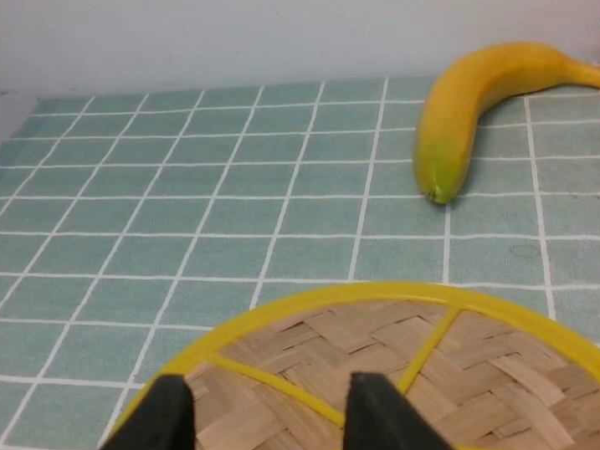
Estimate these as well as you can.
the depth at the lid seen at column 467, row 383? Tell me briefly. About 28.3 cm.
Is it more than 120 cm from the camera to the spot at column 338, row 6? No.
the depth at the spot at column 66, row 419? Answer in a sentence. It's 32.2 cm away.
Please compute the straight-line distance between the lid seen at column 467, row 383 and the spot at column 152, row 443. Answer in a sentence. The distance is about 21.1 cm.
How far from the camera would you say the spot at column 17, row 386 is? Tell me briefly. 34.0 cm, roughly.
